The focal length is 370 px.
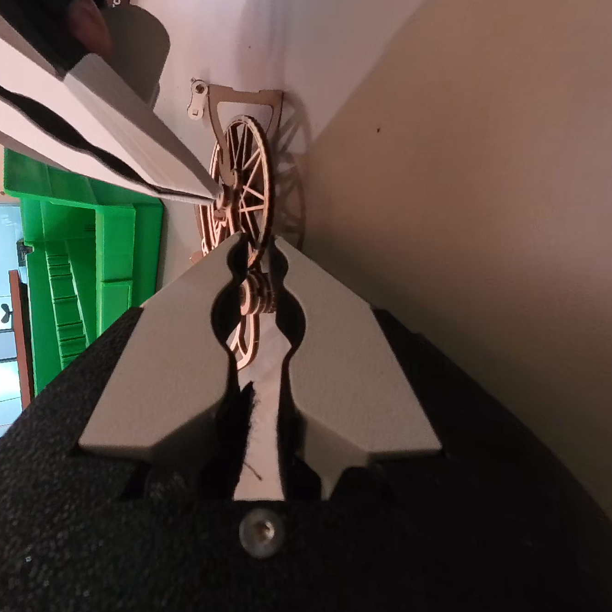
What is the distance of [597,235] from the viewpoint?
76mm

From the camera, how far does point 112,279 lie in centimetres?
26.5

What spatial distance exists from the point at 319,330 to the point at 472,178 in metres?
0.051

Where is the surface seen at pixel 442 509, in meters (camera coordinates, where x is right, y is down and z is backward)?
(0.020, 0.030, -0.062)

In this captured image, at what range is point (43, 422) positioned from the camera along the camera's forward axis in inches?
2.50

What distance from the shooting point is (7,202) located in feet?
10.314

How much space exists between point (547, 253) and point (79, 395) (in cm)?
9.9

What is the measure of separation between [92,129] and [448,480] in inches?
5.57

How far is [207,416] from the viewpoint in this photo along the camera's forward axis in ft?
0.226

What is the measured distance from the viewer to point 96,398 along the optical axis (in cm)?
6.9

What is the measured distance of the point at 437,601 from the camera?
0.050m

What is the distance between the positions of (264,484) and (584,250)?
0.170 meters

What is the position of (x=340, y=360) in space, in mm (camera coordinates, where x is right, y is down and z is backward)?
(6, 11, -84)

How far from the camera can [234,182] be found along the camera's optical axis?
14.6 centimetres

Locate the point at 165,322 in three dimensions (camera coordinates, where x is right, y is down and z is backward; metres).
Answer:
(-0.035, 0.004, -0.087)

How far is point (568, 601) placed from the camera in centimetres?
5.5
